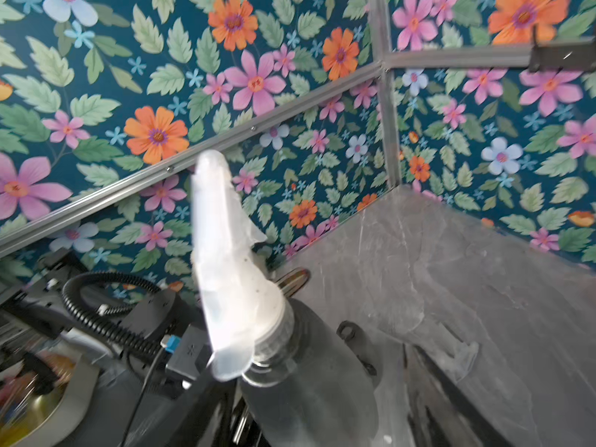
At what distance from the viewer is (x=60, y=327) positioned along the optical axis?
362 millimetres

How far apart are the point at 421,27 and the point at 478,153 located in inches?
12.23

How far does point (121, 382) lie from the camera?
2.203ft

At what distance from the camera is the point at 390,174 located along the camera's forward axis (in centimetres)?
89.5

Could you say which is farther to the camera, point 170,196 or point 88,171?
point 170,196

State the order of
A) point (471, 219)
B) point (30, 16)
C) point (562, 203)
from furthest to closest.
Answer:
point (471, 219), point (562, 203), point (30, 16)

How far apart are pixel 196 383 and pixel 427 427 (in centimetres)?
7.5

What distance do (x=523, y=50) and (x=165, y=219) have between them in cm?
80.6

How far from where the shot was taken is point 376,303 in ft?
1.973

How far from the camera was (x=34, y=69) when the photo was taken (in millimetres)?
449

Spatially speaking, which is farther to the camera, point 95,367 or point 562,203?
point 95,367

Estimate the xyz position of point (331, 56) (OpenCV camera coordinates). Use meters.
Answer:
(0.093, -0.415, 0.653)

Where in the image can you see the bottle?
[312, 386]

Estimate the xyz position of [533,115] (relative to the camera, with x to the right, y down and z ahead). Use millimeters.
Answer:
(460, -197, 454)

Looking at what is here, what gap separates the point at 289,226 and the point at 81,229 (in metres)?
0.510

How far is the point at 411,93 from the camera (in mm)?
683

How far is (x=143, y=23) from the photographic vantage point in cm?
48.0

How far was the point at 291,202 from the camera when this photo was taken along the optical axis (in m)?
0.791
